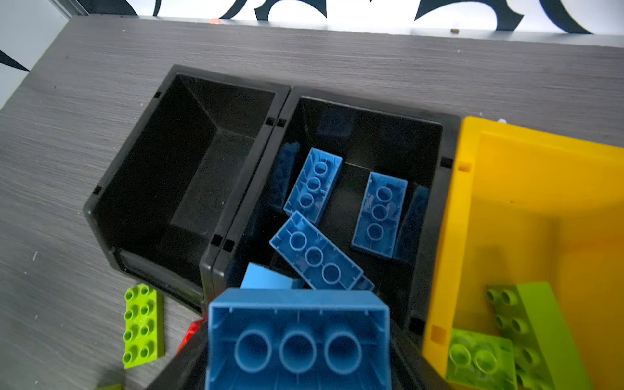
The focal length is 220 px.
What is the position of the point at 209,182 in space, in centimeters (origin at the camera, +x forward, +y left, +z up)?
(24.5, 10.2, 1.4)

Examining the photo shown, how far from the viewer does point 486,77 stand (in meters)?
0.244

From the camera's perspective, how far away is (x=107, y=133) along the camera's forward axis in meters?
0.307

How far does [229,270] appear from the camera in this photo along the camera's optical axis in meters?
0.134

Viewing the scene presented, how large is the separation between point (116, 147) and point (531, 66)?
51.2cm

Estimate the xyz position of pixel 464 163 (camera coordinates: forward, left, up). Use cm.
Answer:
(13.0, -9.8, 1.8)

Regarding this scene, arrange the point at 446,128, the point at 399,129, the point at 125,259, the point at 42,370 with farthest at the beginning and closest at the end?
the point at 42,370 → the point at 125,259 → the point at 399,129 → the point at 446,128

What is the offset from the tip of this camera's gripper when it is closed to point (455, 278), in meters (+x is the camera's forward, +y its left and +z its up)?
(0.016, -0.080, 0.011)

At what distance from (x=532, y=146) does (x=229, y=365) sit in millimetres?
189

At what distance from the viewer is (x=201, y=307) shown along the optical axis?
0.167 meters

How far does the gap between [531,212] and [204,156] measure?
31.9 centimetres

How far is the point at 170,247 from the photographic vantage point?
0.744 feet

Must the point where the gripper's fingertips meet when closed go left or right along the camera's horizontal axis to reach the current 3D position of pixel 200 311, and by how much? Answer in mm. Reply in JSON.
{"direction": "left", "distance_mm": 78}

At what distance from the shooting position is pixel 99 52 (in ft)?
1.246

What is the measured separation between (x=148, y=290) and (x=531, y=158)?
315 mm

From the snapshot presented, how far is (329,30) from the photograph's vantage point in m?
0.314

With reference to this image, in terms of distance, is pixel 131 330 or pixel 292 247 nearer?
pixel 292 247

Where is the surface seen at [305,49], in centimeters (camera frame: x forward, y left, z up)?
(30.4, -0.8, 19.1)

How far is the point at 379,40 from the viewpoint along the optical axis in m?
0.289

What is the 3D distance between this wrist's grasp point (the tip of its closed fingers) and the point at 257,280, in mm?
52

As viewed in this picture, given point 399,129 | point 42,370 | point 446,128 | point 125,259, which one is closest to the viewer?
point 446,128

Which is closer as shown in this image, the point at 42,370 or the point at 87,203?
the point at 87,203

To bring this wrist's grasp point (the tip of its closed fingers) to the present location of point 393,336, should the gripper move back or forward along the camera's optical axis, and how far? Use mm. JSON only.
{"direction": "back", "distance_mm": 19}

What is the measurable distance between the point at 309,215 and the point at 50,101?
0.472m

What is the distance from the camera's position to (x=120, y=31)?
390 millimetres

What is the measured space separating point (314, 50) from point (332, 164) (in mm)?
186
